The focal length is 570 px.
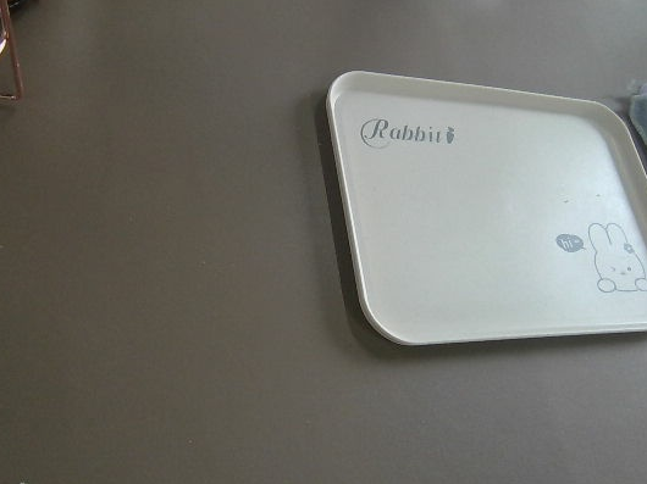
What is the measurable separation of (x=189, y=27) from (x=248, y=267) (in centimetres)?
19.6

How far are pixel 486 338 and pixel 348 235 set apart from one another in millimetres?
120

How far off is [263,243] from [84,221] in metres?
0.111

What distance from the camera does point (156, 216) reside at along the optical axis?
356mm

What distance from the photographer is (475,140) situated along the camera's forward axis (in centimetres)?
48.4

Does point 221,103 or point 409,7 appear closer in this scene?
point 221,103

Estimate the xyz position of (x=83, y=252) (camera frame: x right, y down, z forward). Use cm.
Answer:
(-14.2, 0.6, 33.0)

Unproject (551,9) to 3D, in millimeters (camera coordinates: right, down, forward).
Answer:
(236, -242, 604)

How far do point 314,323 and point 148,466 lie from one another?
0.129 meters

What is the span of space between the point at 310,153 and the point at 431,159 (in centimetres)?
10.3

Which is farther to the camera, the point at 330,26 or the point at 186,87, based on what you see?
the point at 330,26

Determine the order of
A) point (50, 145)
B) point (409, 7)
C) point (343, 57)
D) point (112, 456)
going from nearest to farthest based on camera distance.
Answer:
point (112, 456)
point (50, 145)
point (343, 57)
point (409, 7)

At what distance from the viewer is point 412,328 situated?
387 mm

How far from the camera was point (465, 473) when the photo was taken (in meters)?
0.360

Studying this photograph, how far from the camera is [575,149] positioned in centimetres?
52.5

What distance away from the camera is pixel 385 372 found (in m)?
0.369

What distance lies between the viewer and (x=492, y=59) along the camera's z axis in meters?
0.537

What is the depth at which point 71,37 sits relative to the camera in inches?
15.24

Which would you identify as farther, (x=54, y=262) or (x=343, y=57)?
(x=343, y=57)

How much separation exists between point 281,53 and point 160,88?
105mm

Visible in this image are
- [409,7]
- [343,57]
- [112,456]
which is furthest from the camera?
[409,7]

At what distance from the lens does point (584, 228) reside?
487 mm

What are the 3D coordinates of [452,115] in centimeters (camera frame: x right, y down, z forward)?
(10.8, -10.7, 48.6)
